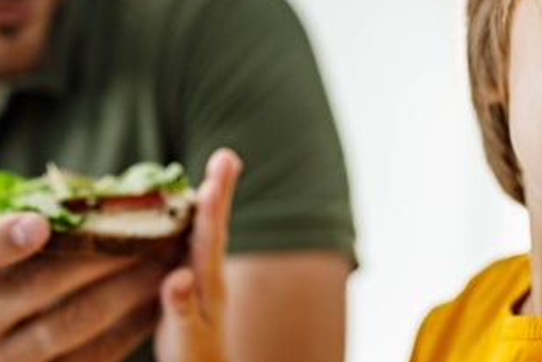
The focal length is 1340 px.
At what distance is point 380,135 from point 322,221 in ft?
14.8

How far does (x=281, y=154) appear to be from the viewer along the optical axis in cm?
140

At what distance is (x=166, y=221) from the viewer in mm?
1125

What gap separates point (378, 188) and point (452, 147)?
37 centimetres

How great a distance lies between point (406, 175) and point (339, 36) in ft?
2.26

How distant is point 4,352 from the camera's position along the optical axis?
1.13 meters

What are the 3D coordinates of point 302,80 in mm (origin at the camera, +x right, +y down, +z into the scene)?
(35, -110, 1461)

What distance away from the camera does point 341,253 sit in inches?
54.0

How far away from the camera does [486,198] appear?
5.85m

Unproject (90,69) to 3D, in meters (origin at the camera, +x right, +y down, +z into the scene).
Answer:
(-0.21, -0.13, 1.52)

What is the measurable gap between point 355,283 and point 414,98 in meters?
0.84

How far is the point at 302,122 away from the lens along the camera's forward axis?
1.42m

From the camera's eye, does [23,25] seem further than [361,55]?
No

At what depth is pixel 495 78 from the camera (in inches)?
34.1

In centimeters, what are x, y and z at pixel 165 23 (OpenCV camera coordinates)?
(-12, -18, 153)

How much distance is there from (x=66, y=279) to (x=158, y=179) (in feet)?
0.39

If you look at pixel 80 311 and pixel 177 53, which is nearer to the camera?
pixel 80 311

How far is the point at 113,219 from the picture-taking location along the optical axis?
44.4 inches

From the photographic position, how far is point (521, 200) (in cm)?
92

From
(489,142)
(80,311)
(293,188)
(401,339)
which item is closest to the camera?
(489,142)

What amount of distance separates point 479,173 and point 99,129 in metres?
4.48

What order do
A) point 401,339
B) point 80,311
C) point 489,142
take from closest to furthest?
1. point 489,142
2. point 80,311
3. point 401,339

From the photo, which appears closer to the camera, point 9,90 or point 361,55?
point 9,90
